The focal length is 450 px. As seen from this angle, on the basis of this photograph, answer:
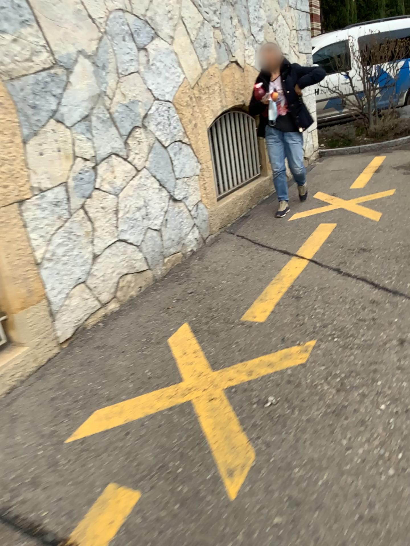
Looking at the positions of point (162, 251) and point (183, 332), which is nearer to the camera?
point (183, 332)

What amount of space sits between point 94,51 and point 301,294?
1933 millimetres

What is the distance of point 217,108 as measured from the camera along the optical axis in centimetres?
415

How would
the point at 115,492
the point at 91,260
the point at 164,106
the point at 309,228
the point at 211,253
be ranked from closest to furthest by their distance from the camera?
1. the point at 115,492
2. the point at 91,260
3. the point at 164,106
4. the point at 211,253
5. the point at 309,228

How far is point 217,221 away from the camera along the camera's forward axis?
4223 millimetres

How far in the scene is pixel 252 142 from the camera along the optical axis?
4.97 meters

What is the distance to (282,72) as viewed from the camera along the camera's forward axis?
13.5 feet

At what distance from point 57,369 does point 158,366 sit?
55cm

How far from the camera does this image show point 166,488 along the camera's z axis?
1604mm

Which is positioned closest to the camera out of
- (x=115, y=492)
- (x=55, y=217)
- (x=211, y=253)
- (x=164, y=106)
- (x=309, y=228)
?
(x=115, y=492)

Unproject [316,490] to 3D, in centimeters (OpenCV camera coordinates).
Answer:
(37, 74, 150)

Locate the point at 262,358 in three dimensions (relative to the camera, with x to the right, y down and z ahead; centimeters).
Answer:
(29, 45, 223)

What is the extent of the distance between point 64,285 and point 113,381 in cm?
67

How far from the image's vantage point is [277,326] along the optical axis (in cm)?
250

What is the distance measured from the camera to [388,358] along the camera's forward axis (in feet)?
6.84

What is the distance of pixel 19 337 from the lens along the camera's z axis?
2363 millimetres

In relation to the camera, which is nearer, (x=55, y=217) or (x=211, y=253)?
(x=55, y=217)

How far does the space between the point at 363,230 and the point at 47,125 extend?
8.38ft

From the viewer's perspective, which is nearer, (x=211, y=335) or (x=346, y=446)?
(x=346, y=446)

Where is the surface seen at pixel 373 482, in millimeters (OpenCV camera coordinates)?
(562, 712, 1494)

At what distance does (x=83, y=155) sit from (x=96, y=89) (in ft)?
1.39

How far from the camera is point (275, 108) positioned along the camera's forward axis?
4.12m

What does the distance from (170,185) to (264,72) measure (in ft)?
4.98
